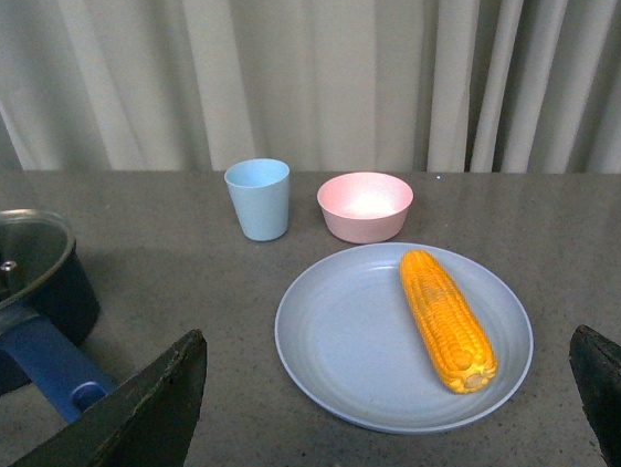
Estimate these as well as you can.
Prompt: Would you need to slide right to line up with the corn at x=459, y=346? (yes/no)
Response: Yes

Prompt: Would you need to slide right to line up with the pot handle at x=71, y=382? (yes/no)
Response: No

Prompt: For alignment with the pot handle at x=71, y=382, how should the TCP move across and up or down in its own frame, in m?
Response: In the end effector's frame, pointing the fingers straight at the pot handle at x=71, y=382 calls for a shift of 0.180 m to the left and 0.140 m down.

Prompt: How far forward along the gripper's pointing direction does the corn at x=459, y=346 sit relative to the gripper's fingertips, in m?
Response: The gripper's remaining advance to be level with the corn at x=459, y=346 is 0.177 m.

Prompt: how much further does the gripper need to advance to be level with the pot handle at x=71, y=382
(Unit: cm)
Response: To be level with the pot handle at x=71, y=382, the gripper must still advance 11.2 cm.

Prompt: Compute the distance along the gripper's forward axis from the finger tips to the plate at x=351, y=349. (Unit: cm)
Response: Depth-wise, along the approach, the plate at x=351, y=349 lies in front of the fingers by 21.8 cm.

